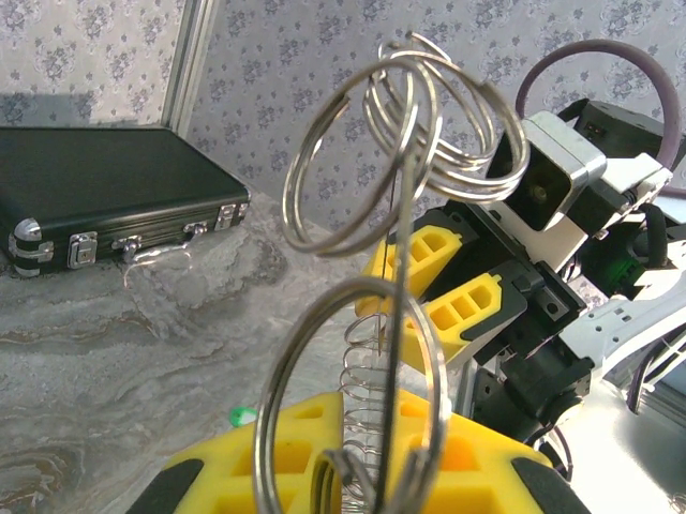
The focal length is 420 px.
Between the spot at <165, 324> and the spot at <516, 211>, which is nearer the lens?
the spot at <516, 211>

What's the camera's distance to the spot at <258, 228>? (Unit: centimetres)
67.4 centimetres

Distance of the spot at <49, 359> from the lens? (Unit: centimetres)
36.1 centimetres

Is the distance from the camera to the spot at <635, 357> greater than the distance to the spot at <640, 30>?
yes

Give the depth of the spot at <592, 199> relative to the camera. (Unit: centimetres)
18.2 centimetres

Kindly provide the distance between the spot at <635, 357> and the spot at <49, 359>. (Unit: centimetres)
83.4 centimetres

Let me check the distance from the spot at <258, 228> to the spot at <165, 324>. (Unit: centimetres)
26.4 centimetres

